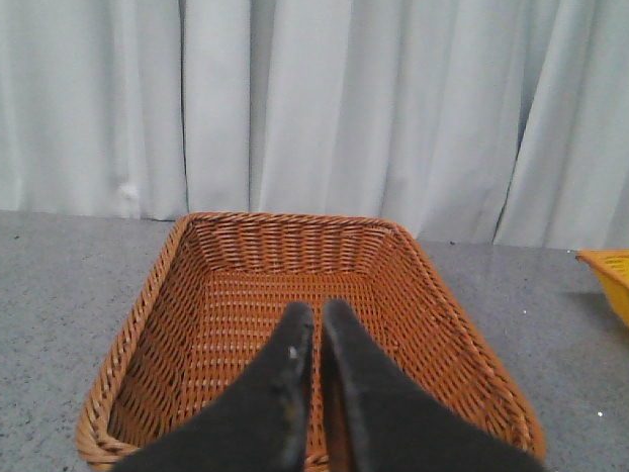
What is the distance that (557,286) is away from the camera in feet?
1.969

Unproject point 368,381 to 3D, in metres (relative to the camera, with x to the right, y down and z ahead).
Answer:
(0.008, 0.021, 0.075)

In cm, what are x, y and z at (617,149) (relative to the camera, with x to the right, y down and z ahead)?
(40.7, -11.7, 67.2)

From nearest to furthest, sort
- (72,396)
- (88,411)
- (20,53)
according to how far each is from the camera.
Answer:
(88,411) < (72,396) < (20,53)

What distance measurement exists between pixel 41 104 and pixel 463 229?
566mm

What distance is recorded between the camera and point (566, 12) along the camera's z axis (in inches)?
23.03

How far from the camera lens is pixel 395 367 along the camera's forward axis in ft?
0.268

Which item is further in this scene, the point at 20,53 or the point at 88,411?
the point at 20,53

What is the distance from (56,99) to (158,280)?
354 mm

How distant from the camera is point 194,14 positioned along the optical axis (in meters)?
0.572

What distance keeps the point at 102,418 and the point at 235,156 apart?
0.429 meters

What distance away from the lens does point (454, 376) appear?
34.6 centimetres

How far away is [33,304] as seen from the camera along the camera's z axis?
46.1cm

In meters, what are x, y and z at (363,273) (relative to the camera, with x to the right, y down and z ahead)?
(0.054, 0.041, 0.546)

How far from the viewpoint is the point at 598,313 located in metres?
0.547

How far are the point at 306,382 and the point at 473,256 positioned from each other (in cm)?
62.5

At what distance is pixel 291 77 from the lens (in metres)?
0.603

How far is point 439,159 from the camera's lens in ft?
2.112

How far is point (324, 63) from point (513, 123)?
0.254 meters

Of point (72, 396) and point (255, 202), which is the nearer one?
point (72, 396)

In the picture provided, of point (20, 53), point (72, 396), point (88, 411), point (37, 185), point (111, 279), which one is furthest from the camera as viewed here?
point (37, 185)

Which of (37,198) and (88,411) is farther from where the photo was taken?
(37,198)

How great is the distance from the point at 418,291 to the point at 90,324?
0.937 ft
